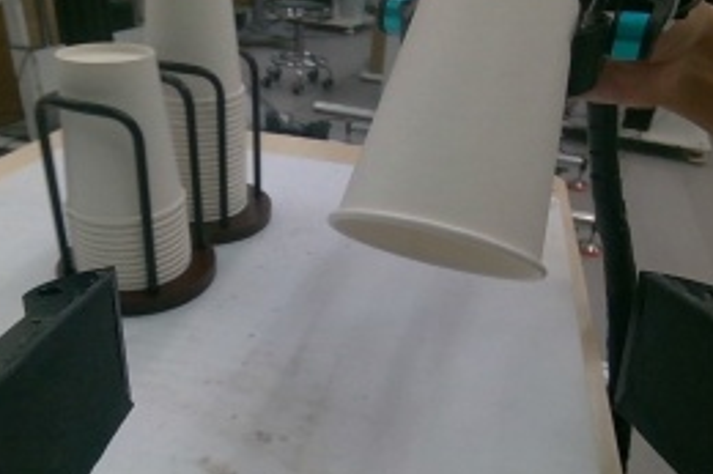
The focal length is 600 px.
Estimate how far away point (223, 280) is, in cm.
41.8
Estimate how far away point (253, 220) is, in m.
0.47
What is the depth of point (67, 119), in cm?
33.1
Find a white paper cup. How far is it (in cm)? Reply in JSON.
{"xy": [445, 201], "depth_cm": 16.5}
